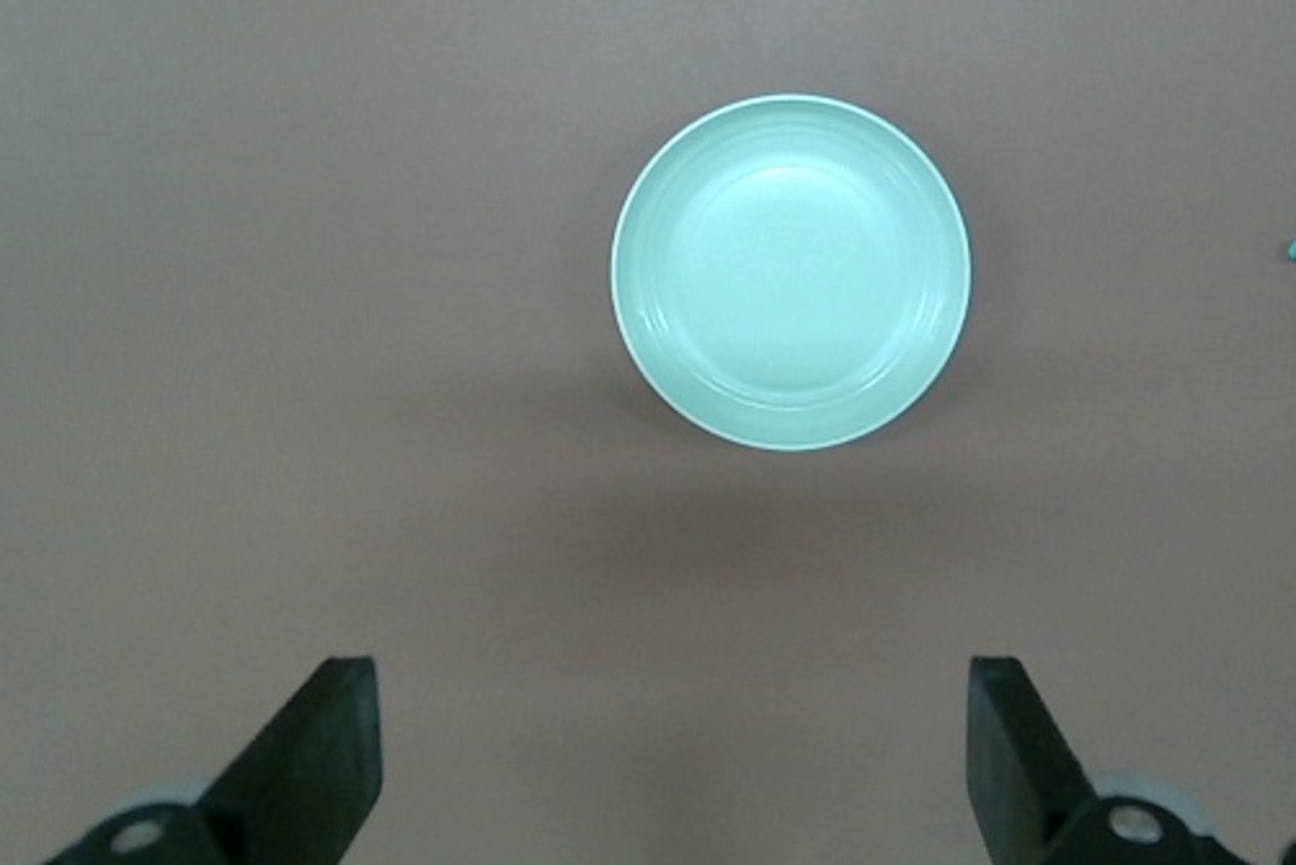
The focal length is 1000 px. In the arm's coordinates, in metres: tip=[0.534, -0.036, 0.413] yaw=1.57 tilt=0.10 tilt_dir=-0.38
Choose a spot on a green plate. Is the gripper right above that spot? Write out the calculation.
Green plate: at (791, 262)
Where the gripper would land: (746, 280)
Error right in the image: about 0.025 m
Error up in the image: about 0.011 m
Image right, in the arm's axes = (cos(yaw), sin(yaw)) = (cos(1.57), sin(1.57)) = (0.001, 1.000)
Image up, in the arm's axes = (-sin(yaw), cos(yaw)) = (-1.000, 0.001)
Move = error right * image right + error up * image up = 0.025 * (0.001, 1.000) + 0.011 * (-1.000, 0.001) = (-0.011, 0.025) m
Goal = tip + move = (0.534, -0.036) + (-0.011, 0.025) = (0.523, -0.011) m
Distance to move = sqrt((-0.011)^2 + 0.025^2) = 0.027 m
Lined up (within 0.02 m)? 0.027 >= 0.02, so no
